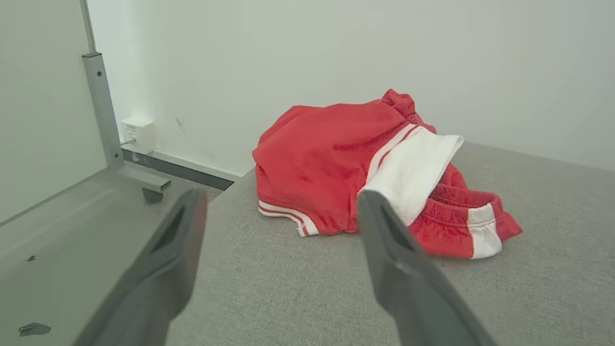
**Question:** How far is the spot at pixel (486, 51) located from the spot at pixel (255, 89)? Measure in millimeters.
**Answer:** Close to 482 mm.

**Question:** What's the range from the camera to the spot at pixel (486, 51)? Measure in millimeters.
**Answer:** Close to 696 mm.

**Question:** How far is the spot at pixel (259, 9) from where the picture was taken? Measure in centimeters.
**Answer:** 82.2 cm from the camera.

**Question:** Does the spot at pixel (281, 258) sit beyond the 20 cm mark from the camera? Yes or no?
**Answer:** Yes.

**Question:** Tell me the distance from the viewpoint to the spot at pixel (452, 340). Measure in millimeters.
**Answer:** The spot at pixel (452, 340) sits about 65 mm away.

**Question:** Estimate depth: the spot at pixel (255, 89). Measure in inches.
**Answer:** The depth is 35.6 in.

